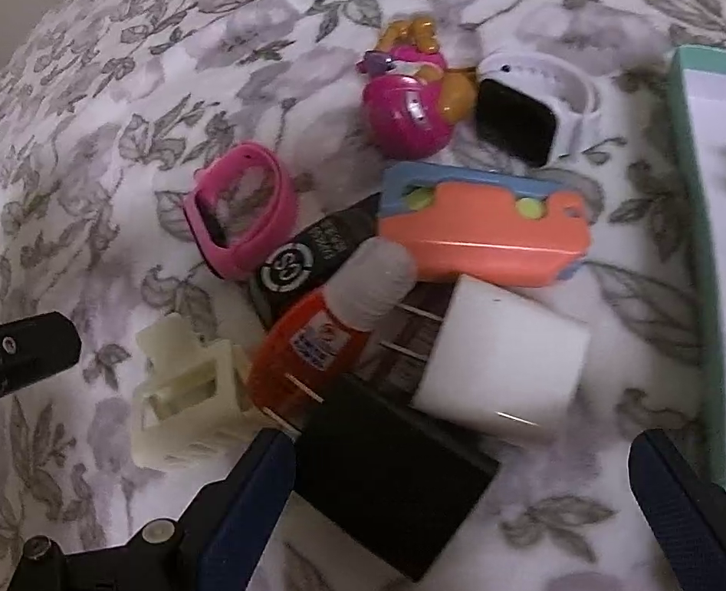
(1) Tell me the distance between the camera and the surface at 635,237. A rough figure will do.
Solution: Approx. 153 mm
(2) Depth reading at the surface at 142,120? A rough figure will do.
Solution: Approx. 271 mm
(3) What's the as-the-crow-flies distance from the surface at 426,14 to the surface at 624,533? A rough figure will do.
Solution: Approx. 263 mm
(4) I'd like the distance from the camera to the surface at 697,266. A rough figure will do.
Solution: Approx. 131 mm
